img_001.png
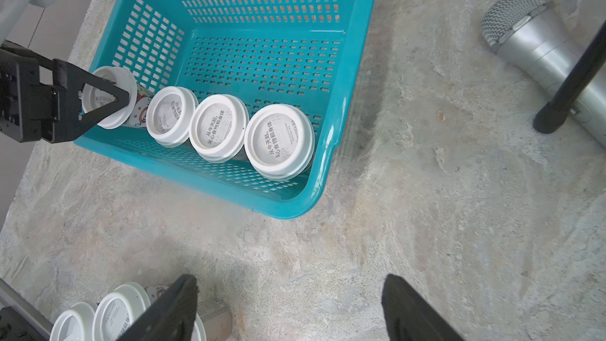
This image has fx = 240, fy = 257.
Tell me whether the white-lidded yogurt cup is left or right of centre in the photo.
left
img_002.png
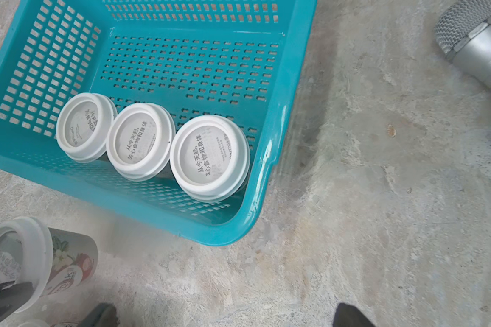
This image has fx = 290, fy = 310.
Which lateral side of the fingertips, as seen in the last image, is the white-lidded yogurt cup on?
left
